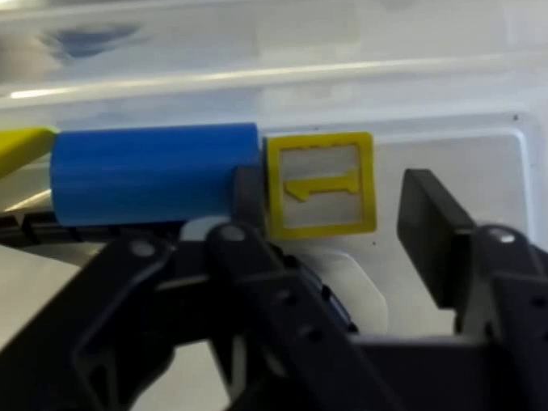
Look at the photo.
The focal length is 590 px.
how long the blue cylinder at 144,175 is? Reply in plain English. -> Best guess, 0.051 metres.
